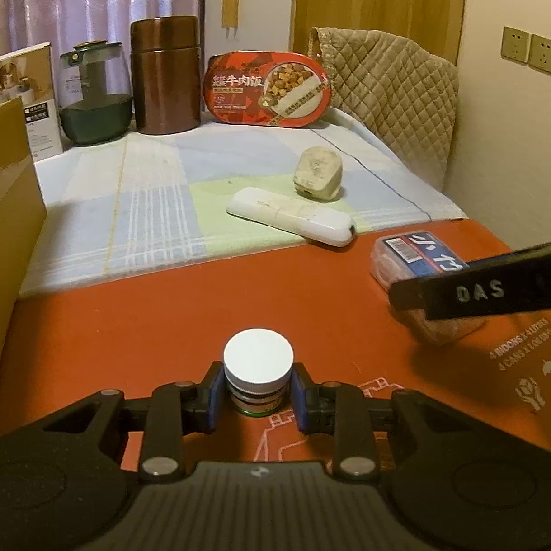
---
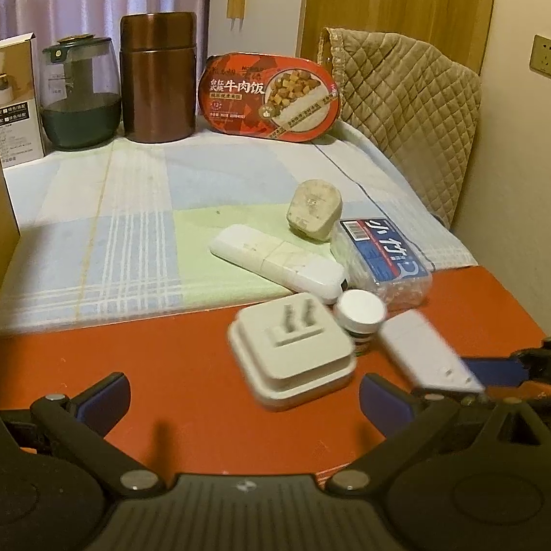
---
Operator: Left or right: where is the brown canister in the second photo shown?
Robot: left
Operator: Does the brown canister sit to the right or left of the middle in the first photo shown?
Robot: left
